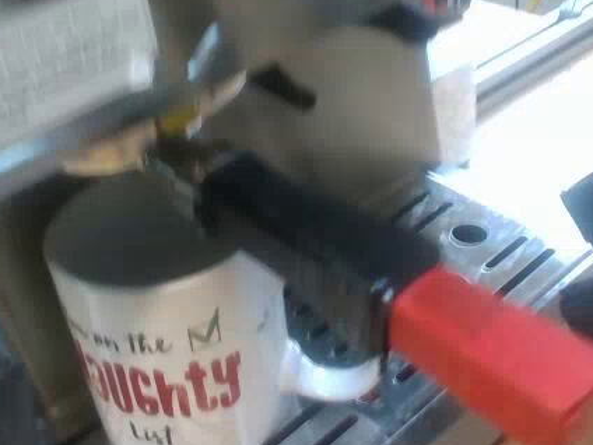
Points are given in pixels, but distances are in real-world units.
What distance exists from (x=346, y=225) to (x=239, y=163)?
0.04 meters

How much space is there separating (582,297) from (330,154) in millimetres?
199

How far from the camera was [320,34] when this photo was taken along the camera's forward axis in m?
0.23

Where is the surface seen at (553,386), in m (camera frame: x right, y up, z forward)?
(0.052, -0.033, 0.171)

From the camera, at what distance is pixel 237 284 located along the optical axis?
0.29m

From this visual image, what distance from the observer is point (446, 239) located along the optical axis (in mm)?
431

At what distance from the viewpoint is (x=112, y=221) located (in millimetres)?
305

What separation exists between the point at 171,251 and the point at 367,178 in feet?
0.61

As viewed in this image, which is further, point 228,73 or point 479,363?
point 228,73

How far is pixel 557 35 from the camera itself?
670mm

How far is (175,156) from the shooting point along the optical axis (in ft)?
0.82

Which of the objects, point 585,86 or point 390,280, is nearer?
point 390,280

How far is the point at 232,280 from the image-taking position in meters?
0.29

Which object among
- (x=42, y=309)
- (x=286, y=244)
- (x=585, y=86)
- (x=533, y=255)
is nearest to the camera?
(x=286, y=244)

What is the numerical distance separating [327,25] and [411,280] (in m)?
0.08

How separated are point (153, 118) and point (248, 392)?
142 millimetres

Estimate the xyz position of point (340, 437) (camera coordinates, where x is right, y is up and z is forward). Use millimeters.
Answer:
(17, -85, 338)

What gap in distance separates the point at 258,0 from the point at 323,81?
0.19m

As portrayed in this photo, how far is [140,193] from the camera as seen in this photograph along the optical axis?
31.6 cm

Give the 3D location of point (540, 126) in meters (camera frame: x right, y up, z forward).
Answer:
(0.178, 0.070, 0.614)

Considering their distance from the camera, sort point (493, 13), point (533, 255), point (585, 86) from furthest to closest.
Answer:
point (493, 13)
point (585, 86)
point (533, 255)

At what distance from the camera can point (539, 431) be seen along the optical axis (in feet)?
0.56

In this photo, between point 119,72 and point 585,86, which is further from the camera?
point 585,86
